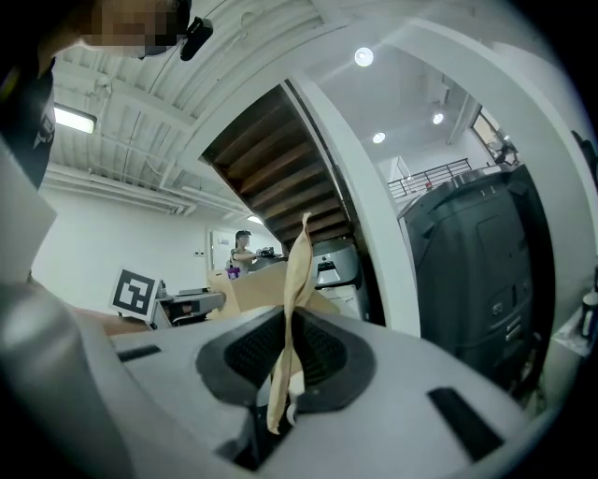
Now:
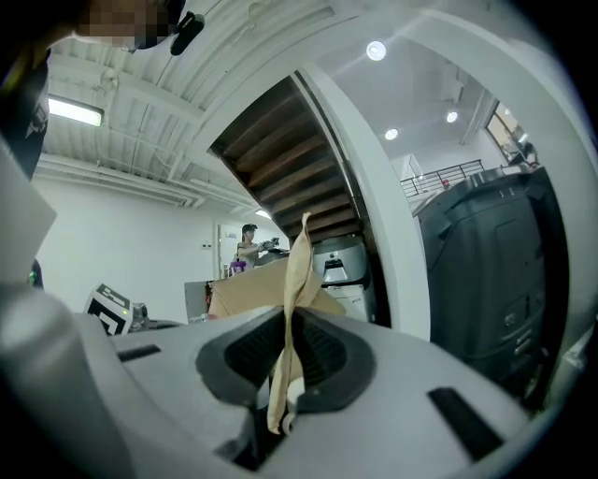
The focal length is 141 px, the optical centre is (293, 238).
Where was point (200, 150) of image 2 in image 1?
[192, 157]
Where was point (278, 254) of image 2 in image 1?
[272, 259]
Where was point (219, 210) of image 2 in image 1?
[210, 217]
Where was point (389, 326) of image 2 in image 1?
[383, 324]
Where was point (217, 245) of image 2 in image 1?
[209, 252]
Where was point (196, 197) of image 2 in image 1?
[188, 205]
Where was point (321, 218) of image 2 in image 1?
[313, 222]
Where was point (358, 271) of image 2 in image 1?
[350, 272]
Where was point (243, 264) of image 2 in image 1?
[237, 270]
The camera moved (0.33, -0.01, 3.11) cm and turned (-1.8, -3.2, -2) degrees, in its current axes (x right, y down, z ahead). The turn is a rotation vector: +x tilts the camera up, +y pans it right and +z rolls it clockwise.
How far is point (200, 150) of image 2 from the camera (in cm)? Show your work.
In image 1: (192, 157)
Lens distortion: too large to triangulate
Depth by eye ≈ 134.1 cm
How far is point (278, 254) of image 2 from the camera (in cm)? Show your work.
In image 1: (272, 259)
Lens distortion: small
Corrected for the turn = (272, 259) rotated by (1.8, 3.2, 2) degrees = (279, 254)
Shift in x = 279 − 278 = 1 px, too small to triangulate
Depth by eye ≈ 151.9 cm
